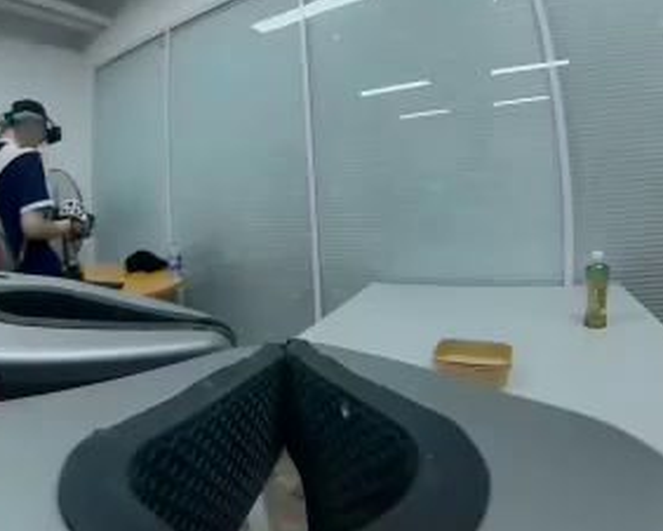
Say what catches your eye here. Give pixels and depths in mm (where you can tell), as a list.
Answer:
- tray (473, 355): 828 mm
- person (15, 191): 937 mm
- bottle (595, 290): 906 mm
- table (621, 374)

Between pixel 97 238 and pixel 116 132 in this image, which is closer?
pixel 116 132

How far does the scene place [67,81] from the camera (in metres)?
2.256

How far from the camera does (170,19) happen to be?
1887mm

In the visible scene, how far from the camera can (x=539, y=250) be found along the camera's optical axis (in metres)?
1.355

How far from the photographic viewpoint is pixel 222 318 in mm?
2106

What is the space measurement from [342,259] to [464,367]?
3.269 feet

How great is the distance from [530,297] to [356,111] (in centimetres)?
105.9

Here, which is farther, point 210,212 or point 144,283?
point 210,212

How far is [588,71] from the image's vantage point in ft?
3.663

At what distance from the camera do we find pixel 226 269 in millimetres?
2020

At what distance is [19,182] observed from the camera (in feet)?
3.071

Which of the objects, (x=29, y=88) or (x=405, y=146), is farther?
(x=29, y=88)

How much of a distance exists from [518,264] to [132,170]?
2451 mm

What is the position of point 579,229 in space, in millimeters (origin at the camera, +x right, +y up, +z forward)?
(959, 96, 1272)

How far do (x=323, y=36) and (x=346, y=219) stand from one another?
0.925 m

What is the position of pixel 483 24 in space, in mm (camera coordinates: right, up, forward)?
(678, 960, 1232)

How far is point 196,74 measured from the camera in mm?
1878
